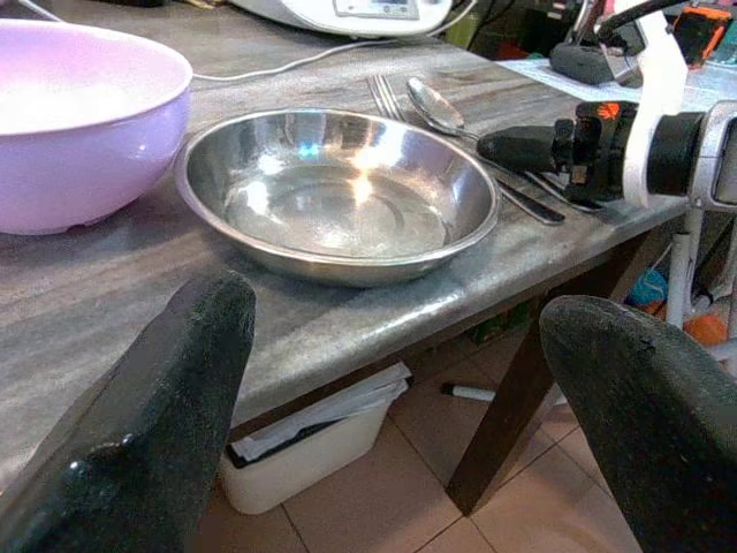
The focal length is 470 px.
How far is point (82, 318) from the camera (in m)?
0.169
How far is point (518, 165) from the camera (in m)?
0.324
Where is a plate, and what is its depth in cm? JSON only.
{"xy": [347, 195], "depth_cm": 26.9}
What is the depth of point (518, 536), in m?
0.839
